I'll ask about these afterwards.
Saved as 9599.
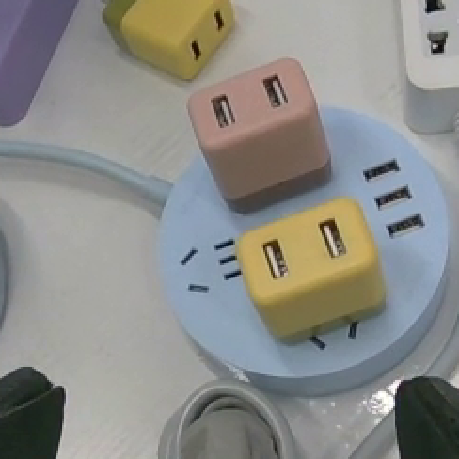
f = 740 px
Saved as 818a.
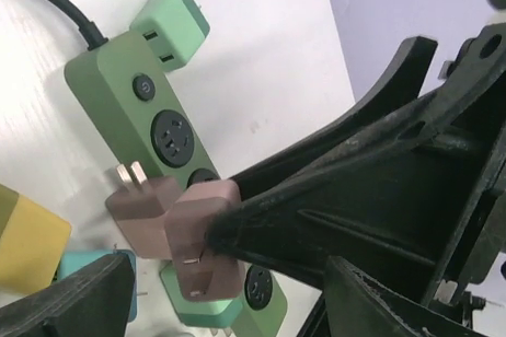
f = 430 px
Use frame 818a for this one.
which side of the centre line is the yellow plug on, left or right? left
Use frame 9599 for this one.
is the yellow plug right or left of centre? right
